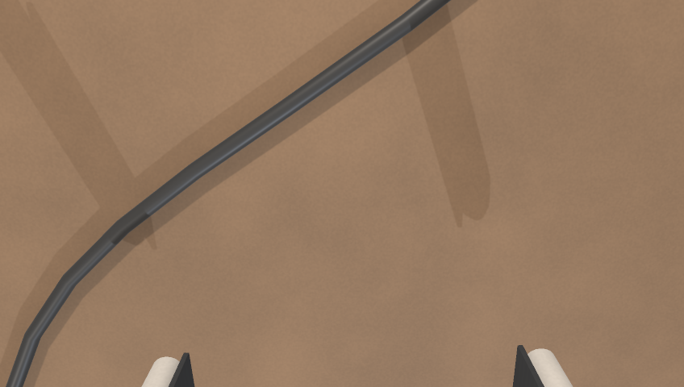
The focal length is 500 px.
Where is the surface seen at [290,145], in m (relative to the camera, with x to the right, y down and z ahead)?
(-0.013, -0.013, 0.131)

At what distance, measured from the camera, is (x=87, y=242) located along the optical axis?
13.8cm

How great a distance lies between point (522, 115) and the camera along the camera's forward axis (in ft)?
0.43

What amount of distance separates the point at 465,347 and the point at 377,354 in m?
0.03

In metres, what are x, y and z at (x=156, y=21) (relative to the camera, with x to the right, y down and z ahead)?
(-0.045, -0.042, 0.121)

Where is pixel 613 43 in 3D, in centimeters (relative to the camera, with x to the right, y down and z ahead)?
(6.8, -3.7, 12.5)

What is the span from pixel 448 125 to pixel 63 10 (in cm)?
9.9

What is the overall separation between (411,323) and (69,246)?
99 millimetres

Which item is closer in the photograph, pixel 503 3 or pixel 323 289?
pixel 503 3

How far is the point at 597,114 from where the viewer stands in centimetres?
13.0

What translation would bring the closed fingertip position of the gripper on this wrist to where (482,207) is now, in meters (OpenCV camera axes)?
(0.036, -0.041, 0.010)

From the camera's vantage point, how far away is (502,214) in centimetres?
13.8

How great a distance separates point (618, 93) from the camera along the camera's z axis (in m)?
0.13

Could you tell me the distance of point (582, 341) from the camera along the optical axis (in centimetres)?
15.1

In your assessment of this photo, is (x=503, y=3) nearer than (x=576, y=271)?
Yes

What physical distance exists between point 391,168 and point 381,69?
2.6 cm

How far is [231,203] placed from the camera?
0.14 metres

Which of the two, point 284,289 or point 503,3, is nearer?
point 503,3

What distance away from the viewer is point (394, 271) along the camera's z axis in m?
0.14

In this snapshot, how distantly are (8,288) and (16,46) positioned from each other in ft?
0.22

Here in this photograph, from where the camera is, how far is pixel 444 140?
0.431ft

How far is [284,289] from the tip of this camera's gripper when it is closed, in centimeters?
3.1

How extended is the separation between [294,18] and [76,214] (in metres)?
0.08

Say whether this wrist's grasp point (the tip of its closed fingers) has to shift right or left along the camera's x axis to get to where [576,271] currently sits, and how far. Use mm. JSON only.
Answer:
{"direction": "right", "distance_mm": 65}
